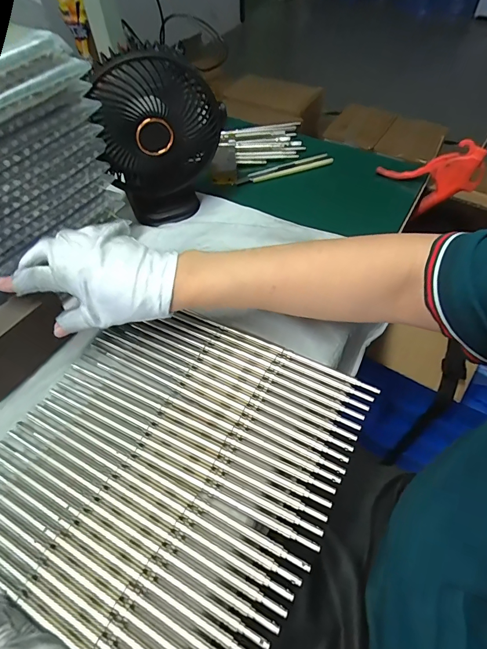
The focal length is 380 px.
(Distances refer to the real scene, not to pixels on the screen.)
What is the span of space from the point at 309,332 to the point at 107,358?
20.2 centimetres

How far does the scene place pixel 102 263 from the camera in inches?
12.20

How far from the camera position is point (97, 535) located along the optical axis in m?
0.28

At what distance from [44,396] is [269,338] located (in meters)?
0.22

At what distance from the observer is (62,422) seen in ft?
1.09

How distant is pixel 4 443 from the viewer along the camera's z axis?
32.6 centimetres

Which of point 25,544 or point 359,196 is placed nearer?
point 25,544

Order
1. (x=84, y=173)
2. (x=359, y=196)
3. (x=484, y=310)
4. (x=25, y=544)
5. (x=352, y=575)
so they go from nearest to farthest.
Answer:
(x=484, y=310) < (x=25, y=544) < (x=352, y=575) < (x=84, y=173) < (x=359, y=196)

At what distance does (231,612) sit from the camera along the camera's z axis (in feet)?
0.81

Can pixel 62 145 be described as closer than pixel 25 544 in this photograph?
No

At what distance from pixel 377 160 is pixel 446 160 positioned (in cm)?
10.0

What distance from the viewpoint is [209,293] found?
0.32 meters

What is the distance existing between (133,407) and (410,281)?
0.847 feet

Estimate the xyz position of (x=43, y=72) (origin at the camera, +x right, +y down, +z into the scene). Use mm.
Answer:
(-153, -193, 288)

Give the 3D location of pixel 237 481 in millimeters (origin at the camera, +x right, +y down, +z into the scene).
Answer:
(-4, 123, 294)

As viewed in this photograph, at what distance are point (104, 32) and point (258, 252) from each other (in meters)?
0.42

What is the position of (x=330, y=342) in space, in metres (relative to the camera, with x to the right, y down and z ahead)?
(0.085, 0.018, 0.368)

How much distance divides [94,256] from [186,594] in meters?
0.26

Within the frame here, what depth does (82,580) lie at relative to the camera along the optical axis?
0.26m

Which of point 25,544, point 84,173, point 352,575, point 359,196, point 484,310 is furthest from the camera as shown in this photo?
point 359,196

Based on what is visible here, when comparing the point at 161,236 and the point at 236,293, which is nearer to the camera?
the point at 236,293

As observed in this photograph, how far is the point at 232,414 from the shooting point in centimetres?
32.6

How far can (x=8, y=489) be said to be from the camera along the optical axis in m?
0.30
